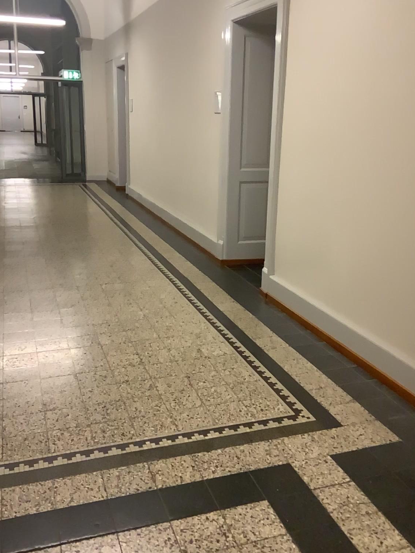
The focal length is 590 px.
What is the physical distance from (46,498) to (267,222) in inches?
122

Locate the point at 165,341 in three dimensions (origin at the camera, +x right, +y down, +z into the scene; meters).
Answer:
(-0.28, 0.43, 3.97)

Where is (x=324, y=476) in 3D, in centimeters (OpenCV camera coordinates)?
(50, 85, 253)

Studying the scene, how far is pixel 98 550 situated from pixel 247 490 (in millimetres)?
639

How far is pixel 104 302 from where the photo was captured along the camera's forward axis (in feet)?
15.3

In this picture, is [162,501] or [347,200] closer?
[162,501]

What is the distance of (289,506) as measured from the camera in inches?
92.2

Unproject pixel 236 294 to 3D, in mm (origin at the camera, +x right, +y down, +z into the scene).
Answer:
(248, 150, 4955)

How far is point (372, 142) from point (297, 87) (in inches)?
41.5

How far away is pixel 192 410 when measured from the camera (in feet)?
10.1

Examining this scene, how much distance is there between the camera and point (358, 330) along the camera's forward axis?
3.75 metres

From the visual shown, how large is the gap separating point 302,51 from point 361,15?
73 cm

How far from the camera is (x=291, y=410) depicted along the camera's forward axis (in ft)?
10.1

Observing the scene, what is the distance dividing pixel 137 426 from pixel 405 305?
5.22 feet

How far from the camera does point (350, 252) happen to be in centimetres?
377

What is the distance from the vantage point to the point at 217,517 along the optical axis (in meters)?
2.27

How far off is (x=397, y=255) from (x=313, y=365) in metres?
0.86

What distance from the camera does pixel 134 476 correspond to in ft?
8.28

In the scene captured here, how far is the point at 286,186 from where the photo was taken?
4549mm
